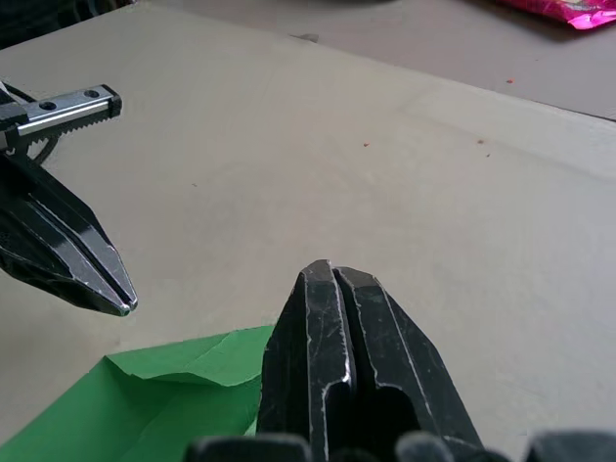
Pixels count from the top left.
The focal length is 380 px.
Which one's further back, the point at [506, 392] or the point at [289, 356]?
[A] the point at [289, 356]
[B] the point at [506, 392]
B
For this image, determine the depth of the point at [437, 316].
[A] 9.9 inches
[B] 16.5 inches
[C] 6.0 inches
C
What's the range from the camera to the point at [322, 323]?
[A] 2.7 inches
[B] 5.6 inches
A
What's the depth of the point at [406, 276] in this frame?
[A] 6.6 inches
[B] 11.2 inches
A
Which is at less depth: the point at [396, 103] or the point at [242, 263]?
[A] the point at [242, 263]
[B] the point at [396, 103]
A
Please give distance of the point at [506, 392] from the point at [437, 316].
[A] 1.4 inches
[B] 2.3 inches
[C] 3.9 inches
A
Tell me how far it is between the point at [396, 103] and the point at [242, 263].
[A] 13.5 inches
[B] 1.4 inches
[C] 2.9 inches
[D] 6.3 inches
D
